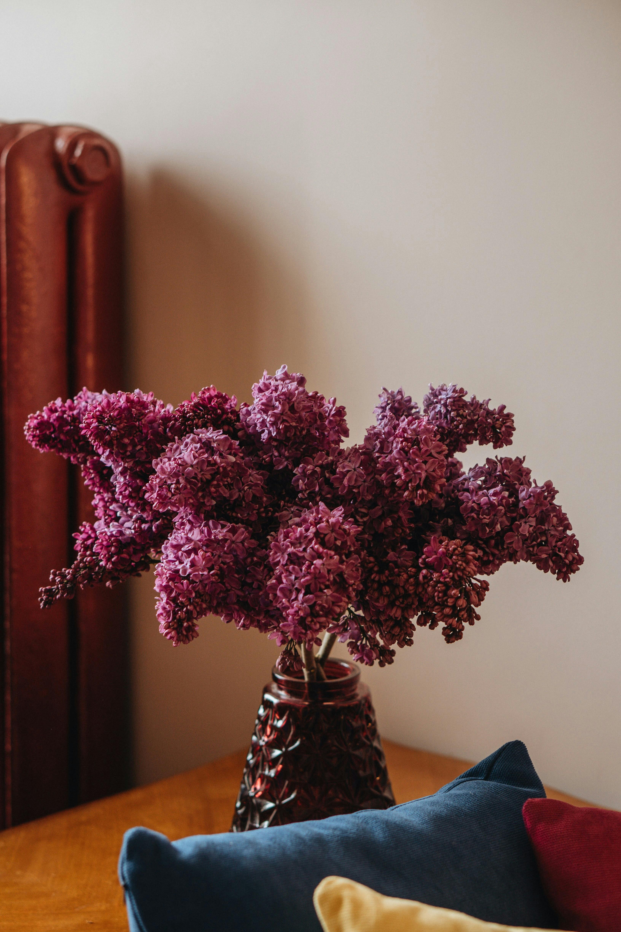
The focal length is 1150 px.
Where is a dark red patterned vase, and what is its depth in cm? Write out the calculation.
Pixel: (313, 751)
Opposite edges: (262, 828), (359, 671)
Span in the image = √((359 - 262)² + (828 - 671)²) = 185 px
Physical span ≈ 14.3 cm
Depth = focal length · physical span / span in the image = 1150 · 14.3 / 185 = 88.9 cm
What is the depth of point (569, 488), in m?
1.093
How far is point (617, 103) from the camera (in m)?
1.039
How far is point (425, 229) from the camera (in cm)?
116.7
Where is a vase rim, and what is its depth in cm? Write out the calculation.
Pixel: (321, 684)
Opposite edges: (277, 684), (359, 674)
Span in the image = √((359 - 277)² + (684 - 674)²) = 83 px
Physical span ≈ 6.6 cm
Depth = focal length · physical span / span in the image = 1150 · 6.6 / 83 = 91.4 cm
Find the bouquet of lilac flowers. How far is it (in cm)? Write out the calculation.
Pixel: (301, 512)
Opposite edges: (32, 444), (576, 542)
Span in the image = √((576 - 32)² + (542 - 444)²) = 553 px
Physical span ≈ 38.8 cm
Depth = focal length · physical span / span in the image = 1150 · 38.8 / 553 = 80.7 cm
